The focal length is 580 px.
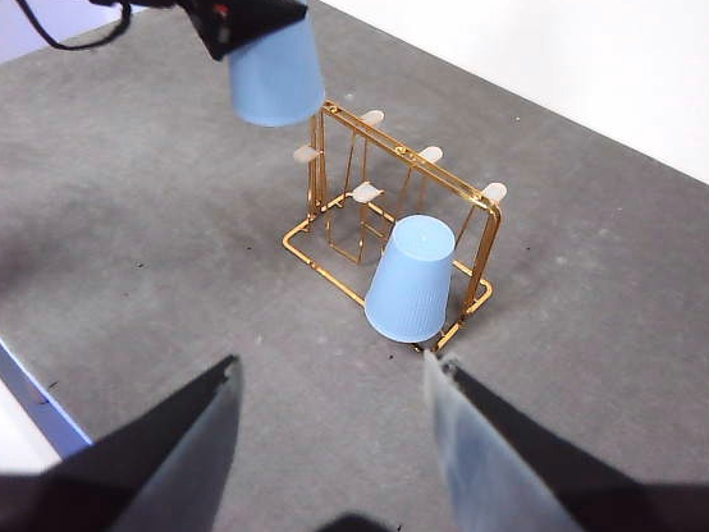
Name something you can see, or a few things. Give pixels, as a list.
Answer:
- gold wire cup rack (325, 258)

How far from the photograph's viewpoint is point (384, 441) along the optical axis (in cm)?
53.7

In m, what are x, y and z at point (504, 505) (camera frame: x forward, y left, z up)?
(0.092, -0.024, -0.038)

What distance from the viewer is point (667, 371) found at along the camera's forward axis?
1.995 ft

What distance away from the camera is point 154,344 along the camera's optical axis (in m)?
0.579

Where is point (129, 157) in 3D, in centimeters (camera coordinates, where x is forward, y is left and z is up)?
(74.7, 29.2, 14.1)

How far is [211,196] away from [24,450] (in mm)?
344

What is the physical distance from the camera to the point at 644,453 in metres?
0.549

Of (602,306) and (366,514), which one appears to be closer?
(366,514)

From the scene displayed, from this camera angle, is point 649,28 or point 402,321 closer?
point 402,321

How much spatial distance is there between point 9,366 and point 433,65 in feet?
2.427

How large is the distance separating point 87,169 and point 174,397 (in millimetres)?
710

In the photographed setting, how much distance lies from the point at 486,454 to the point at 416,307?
0.429 metres

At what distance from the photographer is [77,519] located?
61mm

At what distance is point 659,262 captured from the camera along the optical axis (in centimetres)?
70.3

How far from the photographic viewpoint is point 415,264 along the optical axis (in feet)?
1.618

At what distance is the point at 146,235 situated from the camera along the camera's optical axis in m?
0.667

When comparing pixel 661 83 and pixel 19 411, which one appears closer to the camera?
pixel 19 411
